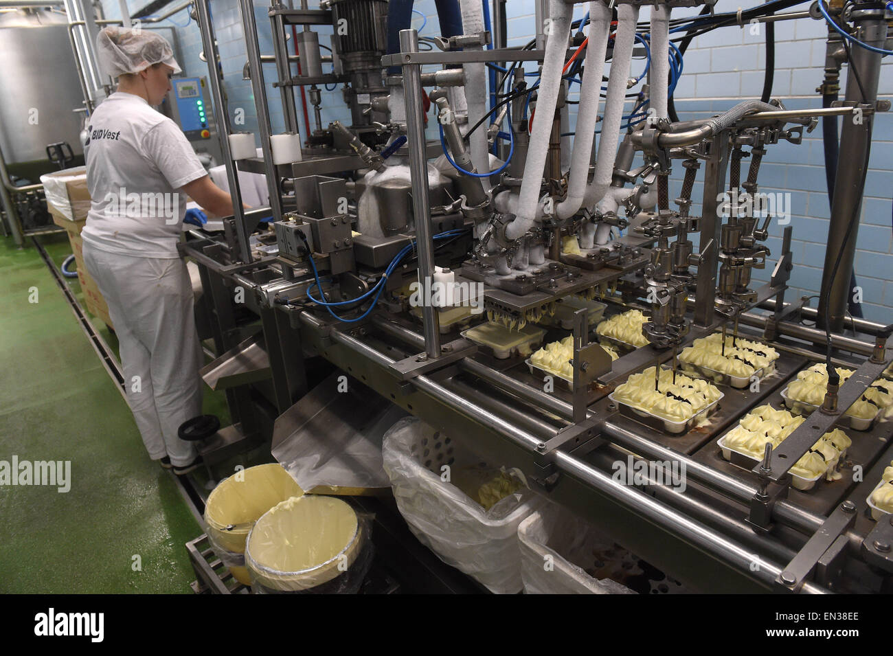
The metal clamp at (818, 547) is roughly 0.06 meters across.
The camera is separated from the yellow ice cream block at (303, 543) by 2.29 meters.
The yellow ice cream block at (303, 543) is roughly 0.35 meters across.
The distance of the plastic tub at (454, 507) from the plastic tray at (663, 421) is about 0.55 meters.
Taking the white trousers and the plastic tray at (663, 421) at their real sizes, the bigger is the white trousers.
